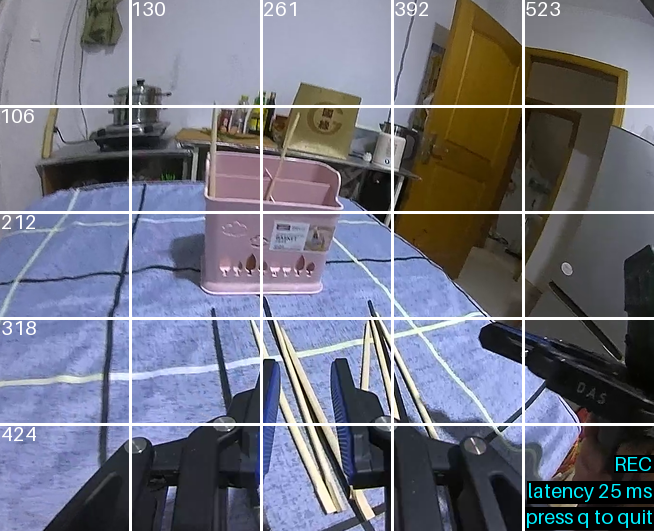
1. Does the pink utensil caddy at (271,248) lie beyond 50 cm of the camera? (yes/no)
no
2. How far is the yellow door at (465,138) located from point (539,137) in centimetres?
245.4 cm
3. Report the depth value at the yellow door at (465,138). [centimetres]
154.8 cm
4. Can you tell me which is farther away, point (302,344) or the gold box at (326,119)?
the gold box at (326,119)
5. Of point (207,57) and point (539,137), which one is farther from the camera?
point (539,137)
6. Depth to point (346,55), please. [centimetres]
142.7 cm
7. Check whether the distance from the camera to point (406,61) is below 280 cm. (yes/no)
yes
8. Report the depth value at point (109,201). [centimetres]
43.8 cm
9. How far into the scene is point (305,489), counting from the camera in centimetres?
15.6 cm
